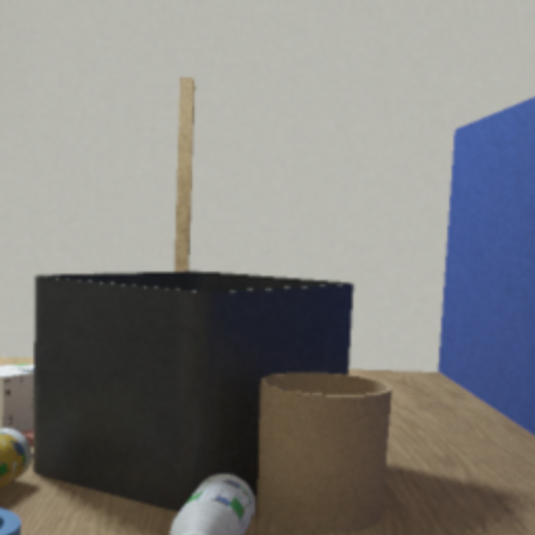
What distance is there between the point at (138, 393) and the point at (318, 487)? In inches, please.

8.0 inches

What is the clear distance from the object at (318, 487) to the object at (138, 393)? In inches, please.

0.7 inches

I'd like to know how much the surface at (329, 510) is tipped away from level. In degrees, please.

88°

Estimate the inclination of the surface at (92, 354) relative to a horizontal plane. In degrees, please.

90°

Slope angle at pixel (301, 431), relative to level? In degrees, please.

89°

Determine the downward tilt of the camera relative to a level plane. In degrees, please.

2°

